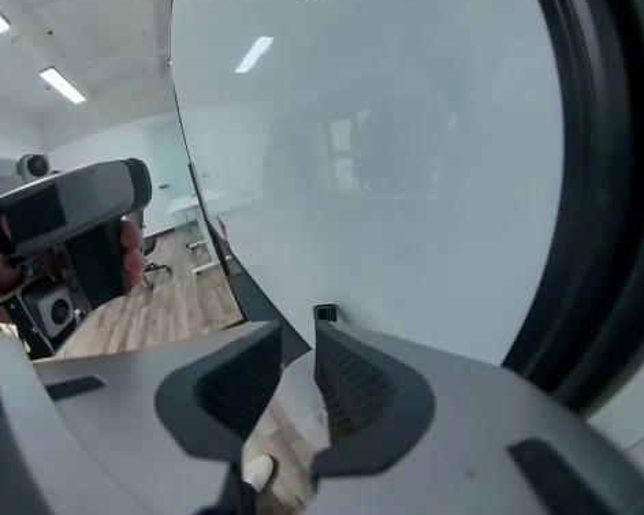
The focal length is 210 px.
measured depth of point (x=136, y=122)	2.59 m
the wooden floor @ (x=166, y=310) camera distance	1.87 m
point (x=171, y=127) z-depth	3.01 m
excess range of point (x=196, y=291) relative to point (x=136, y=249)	1.99 m
